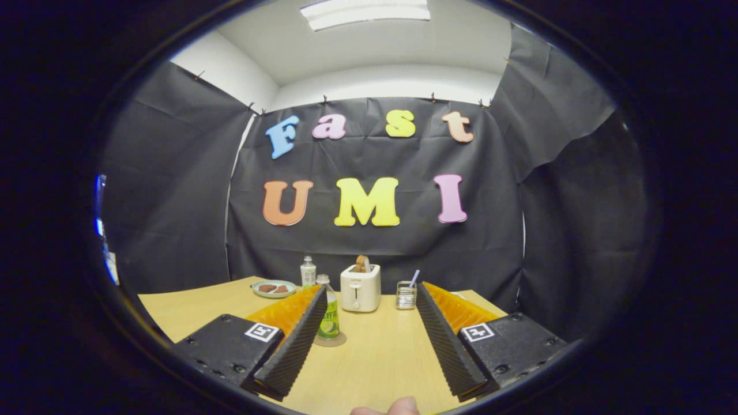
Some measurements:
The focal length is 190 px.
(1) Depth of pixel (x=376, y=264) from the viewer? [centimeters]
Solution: 88.3 cm.
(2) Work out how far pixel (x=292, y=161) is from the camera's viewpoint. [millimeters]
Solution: 1043 mm.
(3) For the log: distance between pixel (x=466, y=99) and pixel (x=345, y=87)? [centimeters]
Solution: 99.9 cm.
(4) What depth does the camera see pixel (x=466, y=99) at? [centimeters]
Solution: 102.9 cm.
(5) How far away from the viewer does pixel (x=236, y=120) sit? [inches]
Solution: 37.7 in.
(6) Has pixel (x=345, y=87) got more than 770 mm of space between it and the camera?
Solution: Yes.
